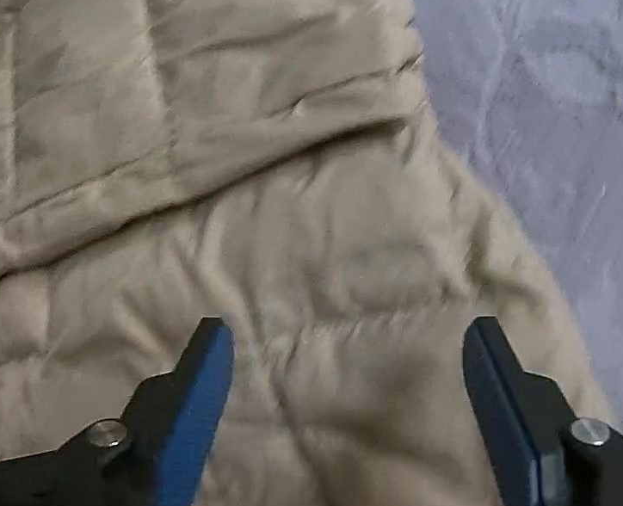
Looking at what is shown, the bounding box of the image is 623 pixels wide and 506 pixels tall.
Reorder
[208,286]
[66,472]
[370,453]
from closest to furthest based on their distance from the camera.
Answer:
[66,472]
[370,453]
[208,286]

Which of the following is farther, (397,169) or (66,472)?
(397,169)

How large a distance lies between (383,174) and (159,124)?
91mm

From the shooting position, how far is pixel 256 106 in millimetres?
172

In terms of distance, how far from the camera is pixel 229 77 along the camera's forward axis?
179 millimetres

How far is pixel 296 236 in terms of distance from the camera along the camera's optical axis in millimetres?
159

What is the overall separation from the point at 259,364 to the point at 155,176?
0.077 metres

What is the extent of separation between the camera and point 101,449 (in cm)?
7.6

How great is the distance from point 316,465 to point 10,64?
257mm

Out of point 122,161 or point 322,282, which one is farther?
point 122,161

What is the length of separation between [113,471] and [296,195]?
0.106 meters

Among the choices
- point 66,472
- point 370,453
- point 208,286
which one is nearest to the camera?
point 66,472

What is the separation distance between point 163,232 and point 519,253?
118 mm

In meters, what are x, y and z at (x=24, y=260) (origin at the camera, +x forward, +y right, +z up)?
(0.219, -0.133, -0.006)

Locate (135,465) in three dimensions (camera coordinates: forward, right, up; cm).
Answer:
(7.6, -2.8, -3.4)

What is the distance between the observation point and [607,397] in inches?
5.24

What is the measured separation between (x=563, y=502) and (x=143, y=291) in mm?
149

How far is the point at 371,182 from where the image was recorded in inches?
6.00

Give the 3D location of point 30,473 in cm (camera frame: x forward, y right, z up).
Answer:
(7.5, -4.7, -3.8)

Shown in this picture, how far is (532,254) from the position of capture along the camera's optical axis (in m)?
0.143

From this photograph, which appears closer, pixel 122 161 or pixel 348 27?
pixel 348 27

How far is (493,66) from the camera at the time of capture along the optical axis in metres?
0.162

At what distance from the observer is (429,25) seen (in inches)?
6.86
